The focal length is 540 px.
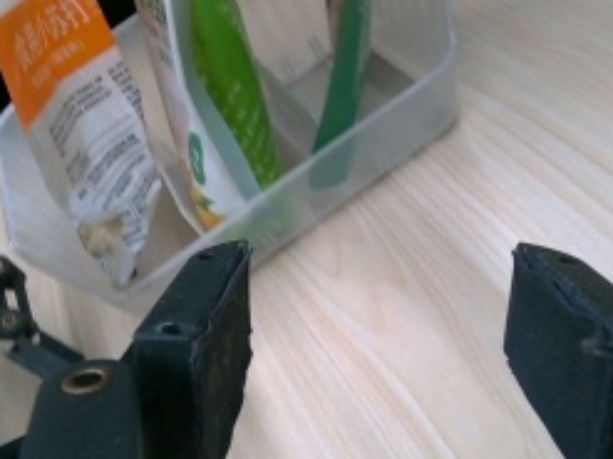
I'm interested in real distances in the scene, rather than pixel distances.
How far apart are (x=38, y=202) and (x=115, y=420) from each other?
26.6 cm

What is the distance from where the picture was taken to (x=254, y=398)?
26.1 centimetres

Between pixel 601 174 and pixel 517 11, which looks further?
pixel 517 11

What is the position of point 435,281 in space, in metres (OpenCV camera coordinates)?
(0.063, 0.025, 0.258)

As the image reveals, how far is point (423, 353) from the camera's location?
24.0cm

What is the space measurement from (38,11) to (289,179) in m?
0.131

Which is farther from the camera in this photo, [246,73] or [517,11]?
[517,11]

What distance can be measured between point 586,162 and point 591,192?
19 millimetres

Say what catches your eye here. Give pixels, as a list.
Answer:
- clear bin (398, 102)

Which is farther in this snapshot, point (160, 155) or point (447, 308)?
point (160, 155)

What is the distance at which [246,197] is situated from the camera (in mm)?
259

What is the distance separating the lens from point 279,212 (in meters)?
0.274

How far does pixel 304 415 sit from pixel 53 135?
0.539 ft

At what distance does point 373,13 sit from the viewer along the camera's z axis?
0.347m

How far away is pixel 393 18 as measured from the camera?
1.076 ft

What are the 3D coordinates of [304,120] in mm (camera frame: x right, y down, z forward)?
(-1, -72, 357)

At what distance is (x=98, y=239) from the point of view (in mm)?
260

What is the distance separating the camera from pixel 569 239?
0.243 m
